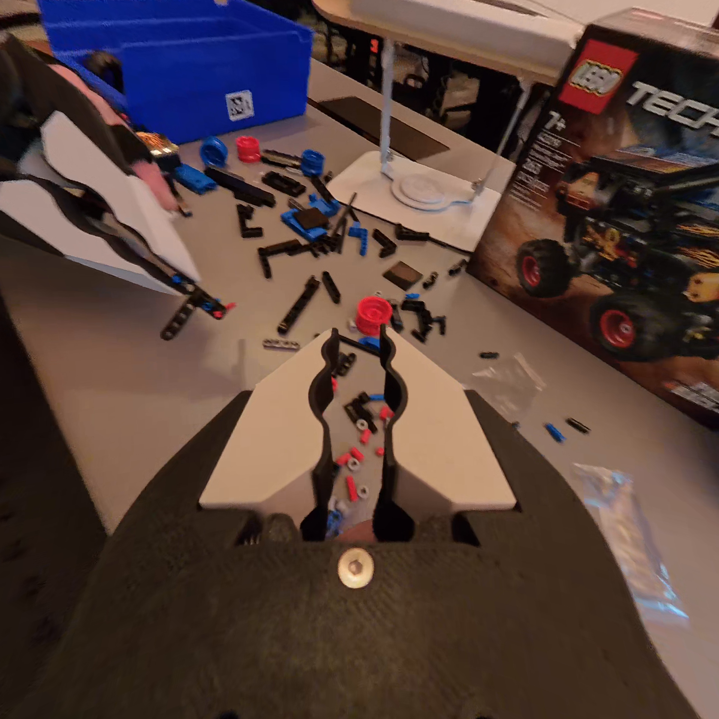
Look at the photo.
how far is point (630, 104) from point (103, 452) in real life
approx. 15.5 in
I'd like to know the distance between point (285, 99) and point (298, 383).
approx. 22.9 in
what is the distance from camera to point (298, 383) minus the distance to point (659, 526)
approx. -4.4 in
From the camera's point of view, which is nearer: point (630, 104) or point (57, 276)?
point (630, 104)
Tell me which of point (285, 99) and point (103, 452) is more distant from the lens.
point (285, 99)
